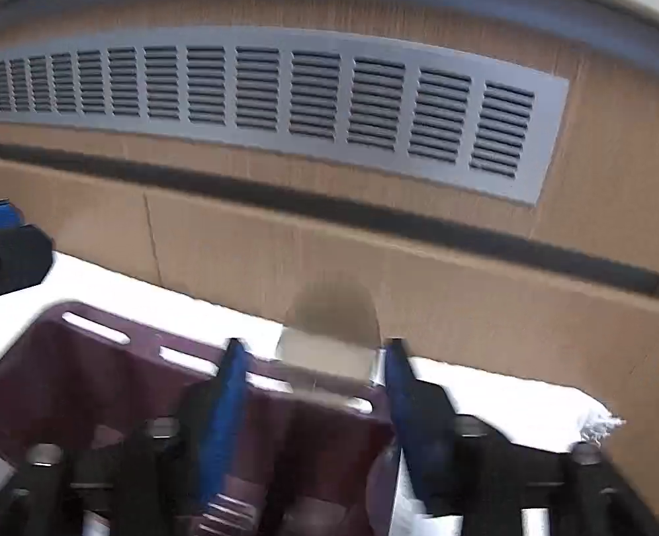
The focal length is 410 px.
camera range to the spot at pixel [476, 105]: 20.6 centimeters
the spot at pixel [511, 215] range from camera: 23.8 centimeters
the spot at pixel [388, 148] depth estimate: 23.7 centimeters
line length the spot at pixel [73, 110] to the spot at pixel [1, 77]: 12.6 centimeters
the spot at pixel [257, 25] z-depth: 21.1 centimeters
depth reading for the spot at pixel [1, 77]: 27.9 centimeters
